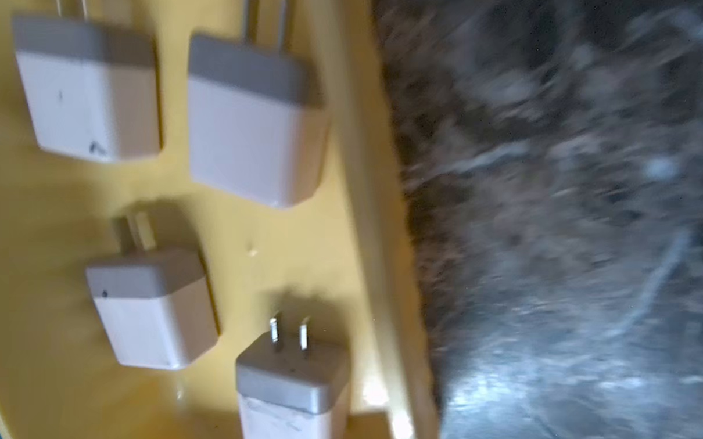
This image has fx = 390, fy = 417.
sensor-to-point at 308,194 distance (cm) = 14.7
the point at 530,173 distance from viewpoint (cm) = 13.2
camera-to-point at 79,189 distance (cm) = 19.3
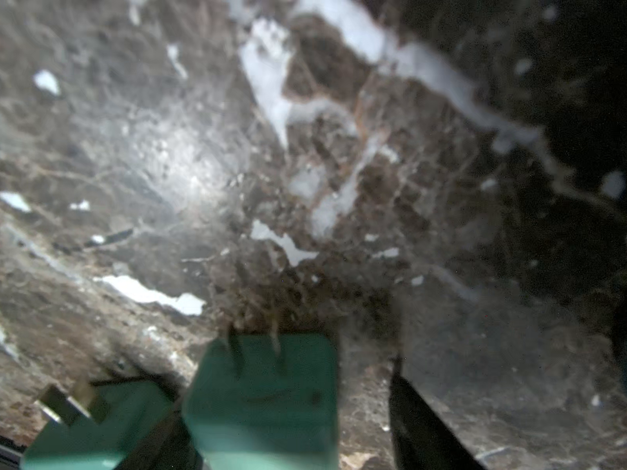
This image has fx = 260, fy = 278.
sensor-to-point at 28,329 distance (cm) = 8.7
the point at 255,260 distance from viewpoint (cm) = 7.2
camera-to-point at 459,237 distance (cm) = 6.9
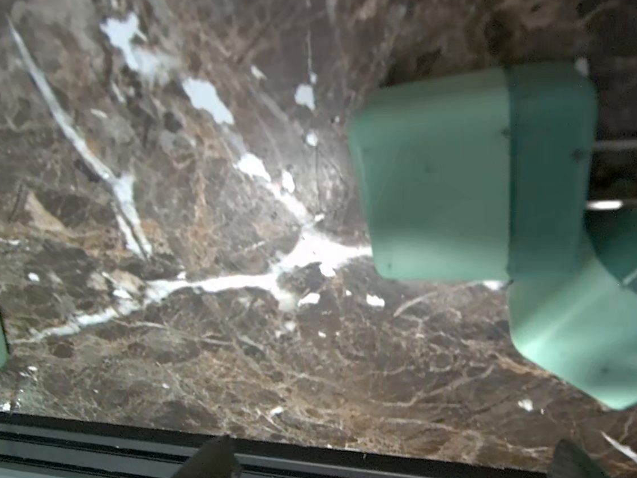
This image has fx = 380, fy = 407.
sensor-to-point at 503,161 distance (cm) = 6.9
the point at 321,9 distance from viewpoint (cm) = 9.0
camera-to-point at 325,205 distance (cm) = 11.8
